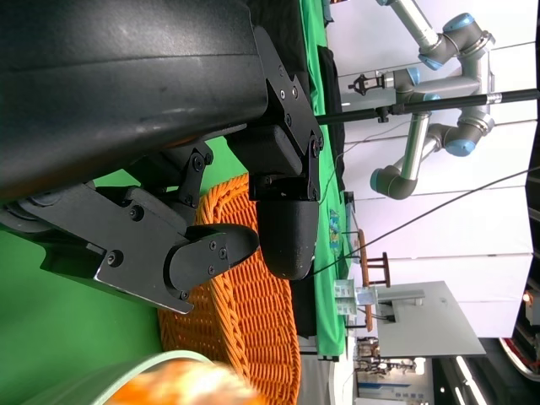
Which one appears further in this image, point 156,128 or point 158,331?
point 158,331

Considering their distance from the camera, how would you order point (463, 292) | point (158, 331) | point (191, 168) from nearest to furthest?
point (191, 168) → point (158, 331) → point (463, 292)

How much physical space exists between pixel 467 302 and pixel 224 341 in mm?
2222

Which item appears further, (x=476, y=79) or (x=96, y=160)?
(x=476, y=79)

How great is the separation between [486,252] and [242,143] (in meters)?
2.165

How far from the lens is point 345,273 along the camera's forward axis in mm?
1086

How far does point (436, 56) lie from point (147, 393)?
5.410 ft

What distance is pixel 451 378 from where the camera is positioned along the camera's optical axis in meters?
4.474

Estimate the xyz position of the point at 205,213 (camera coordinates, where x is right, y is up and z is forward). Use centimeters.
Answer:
(-5.0, -0.7, 23.6)

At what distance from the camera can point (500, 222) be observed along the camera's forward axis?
1.837 m

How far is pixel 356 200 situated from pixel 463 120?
75.8 centimetres

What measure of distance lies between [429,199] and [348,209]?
63.8 cm

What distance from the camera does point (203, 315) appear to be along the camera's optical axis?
257 mm

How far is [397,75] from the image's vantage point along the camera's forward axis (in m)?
1.293

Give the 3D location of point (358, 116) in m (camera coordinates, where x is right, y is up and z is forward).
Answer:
(0.189, 0.199, 0.760)

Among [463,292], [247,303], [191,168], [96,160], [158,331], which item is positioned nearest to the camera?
[96,160]

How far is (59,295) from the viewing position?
206 mm

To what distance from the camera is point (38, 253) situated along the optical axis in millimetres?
195

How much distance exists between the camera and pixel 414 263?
200.1 cm

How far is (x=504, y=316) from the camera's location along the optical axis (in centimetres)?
200.7

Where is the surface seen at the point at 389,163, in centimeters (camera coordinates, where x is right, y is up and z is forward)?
(65.4, 23.2, 190.3)

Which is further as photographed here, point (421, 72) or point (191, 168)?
point (421, 72)

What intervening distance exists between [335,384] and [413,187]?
842 mm
